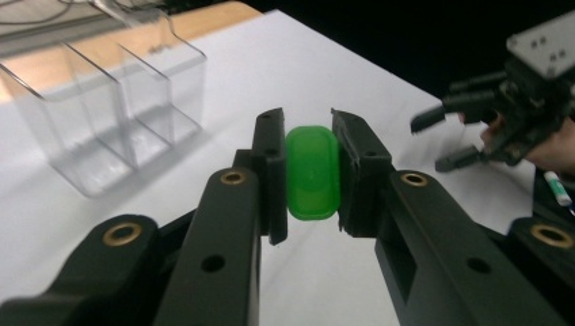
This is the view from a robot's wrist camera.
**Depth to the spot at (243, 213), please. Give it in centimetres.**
Around 6.4 centimetres.

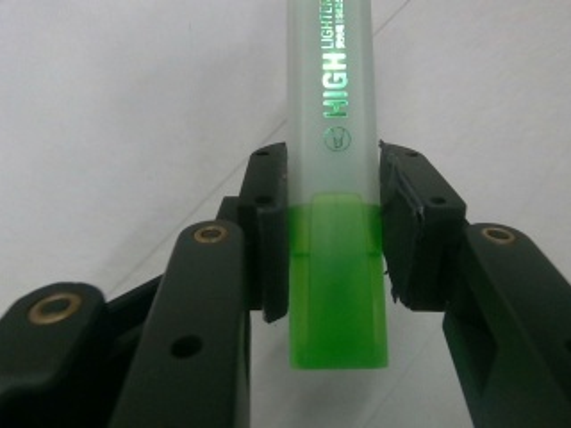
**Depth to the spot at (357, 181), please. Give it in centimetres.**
Around 9.2 centimetres.

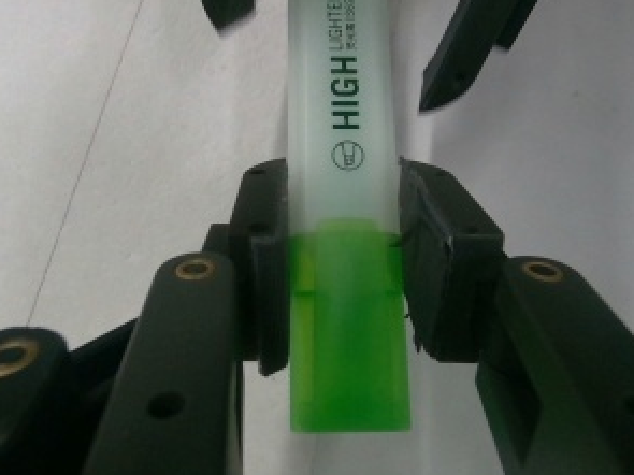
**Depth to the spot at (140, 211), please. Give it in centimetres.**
Around 14.3 centimetres.

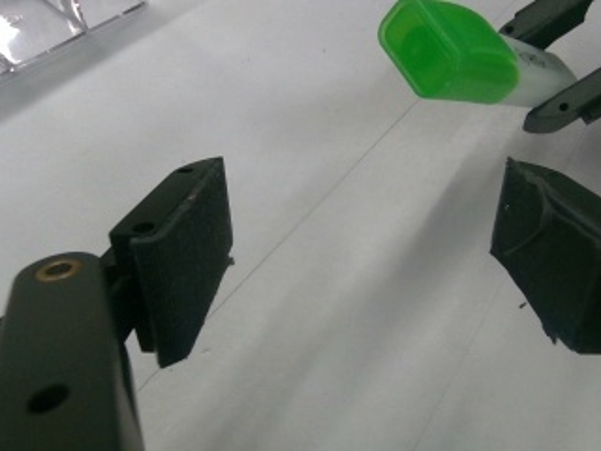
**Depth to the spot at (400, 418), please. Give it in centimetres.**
Around 14.9 centimetres.

